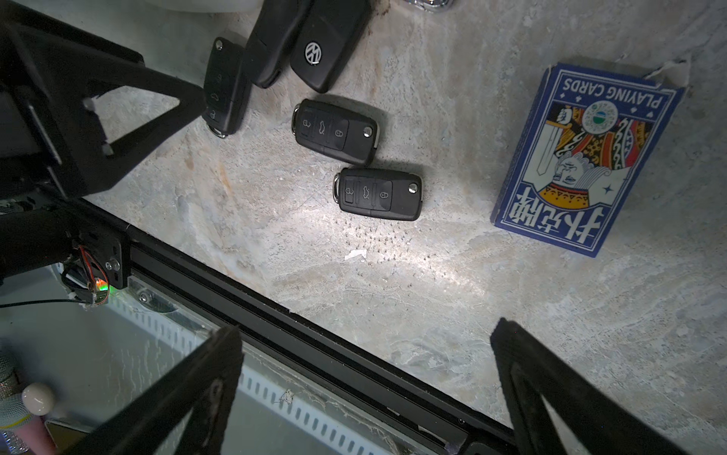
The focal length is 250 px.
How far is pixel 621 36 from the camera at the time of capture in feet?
0.487

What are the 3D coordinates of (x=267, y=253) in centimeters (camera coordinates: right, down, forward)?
(-9.3, 2.4, 24.1)

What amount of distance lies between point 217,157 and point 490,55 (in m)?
0.236

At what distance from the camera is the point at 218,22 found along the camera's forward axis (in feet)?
0.702

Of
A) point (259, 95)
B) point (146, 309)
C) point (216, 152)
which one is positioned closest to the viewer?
point (259, 95)

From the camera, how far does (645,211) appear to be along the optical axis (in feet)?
0.525

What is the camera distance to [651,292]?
16.6cm

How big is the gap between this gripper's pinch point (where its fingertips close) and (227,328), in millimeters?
51

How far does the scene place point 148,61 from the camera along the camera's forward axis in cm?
24.1

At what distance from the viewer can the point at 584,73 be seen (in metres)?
0.140

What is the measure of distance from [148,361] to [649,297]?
52.3cm

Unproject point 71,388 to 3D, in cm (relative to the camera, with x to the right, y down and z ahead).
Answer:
(-48.8, 25.1, 42.2)

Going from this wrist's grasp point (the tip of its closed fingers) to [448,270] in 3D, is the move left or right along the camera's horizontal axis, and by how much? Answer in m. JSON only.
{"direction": "right", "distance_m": 0.063}

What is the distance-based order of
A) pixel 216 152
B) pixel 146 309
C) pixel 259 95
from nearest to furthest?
pixel 259 95 → pixel 216 152 → pixel 146 309

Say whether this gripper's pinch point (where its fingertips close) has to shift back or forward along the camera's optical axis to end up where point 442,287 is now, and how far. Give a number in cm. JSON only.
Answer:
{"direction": "forward", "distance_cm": 10.7}

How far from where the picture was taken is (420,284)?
0.207 m

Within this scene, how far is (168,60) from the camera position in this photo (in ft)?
0.768

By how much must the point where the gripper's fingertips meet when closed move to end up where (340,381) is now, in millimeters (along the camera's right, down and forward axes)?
(-27, 95, 163)

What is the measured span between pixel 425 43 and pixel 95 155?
0.211 m

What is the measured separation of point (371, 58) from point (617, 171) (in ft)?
0.552

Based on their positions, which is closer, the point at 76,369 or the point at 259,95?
the point at 259,95

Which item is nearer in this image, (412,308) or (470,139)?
(470,139)

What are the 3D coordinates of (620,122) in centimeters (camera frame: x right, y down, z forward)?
(14.0, -5.3, 14.0)

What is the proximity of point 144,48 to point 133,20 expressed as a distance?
0.080ft

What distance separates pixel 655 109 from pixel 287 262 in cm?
26.4

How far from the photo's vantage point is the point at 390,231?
20.6 cm

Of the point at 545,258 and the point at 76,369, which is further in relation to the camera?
the point at 76,369
